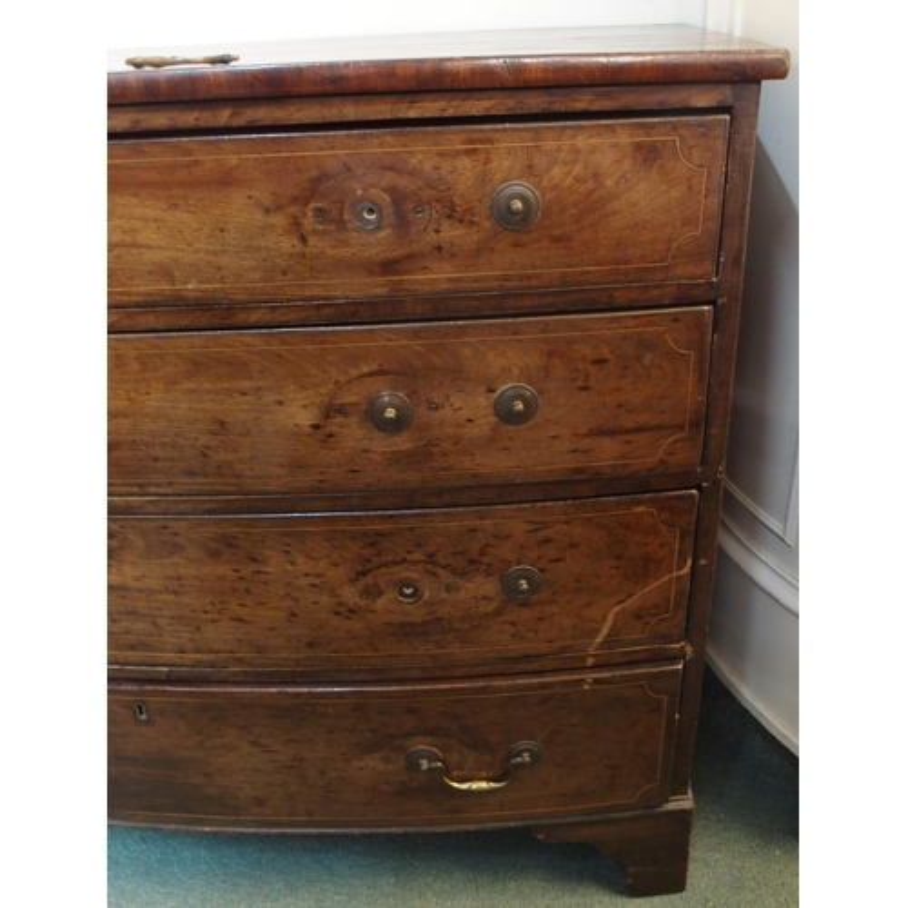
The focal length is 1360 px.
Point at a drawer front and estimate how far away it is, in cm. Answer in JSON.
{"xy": [413, 213], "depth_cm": 113.1}
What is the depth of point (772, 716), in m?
1.581
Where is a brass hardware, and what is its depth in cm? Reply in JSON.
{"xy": [476, 785], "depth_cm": 133.9}
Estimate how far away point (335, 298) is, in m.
1.159
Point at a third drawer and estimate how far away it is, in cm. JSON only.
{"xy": [398, 589], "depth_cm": 125.9}
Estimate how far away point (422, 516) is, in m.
1.233
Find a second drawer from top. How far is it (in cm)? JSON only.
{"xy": [407, 404], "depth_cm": 118.8}
